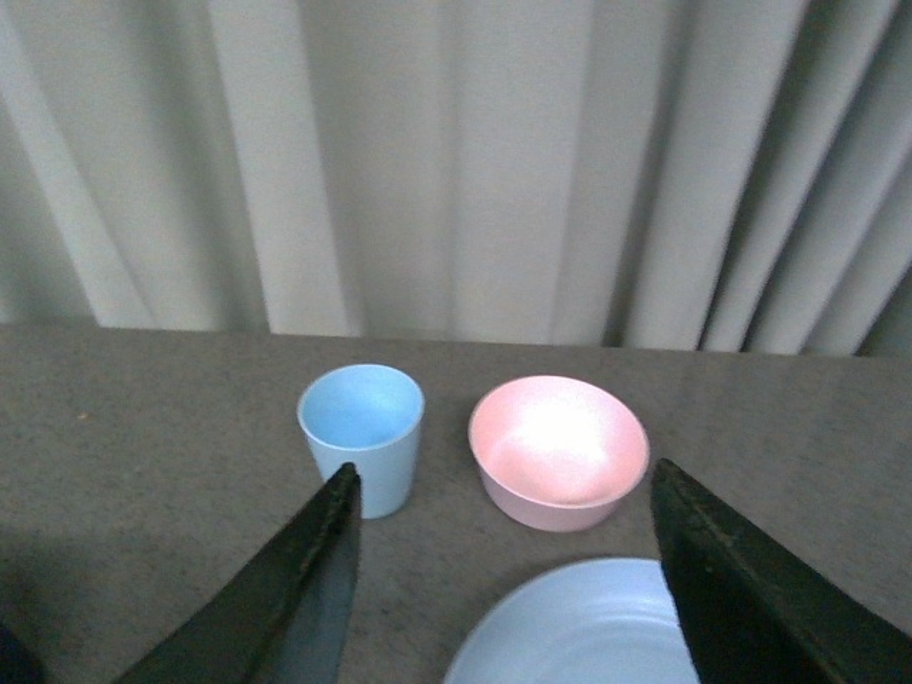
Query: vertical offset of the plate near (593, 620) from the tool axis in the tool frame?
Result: down by 22 cm
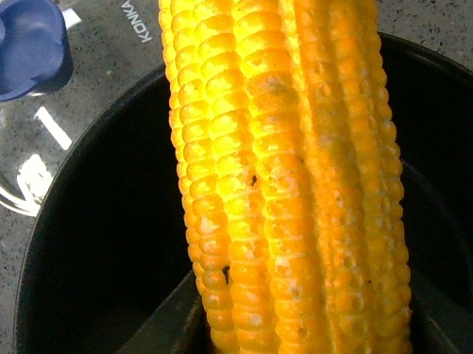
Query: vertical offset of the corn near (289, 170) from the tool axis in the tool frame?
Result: up by 4 cm
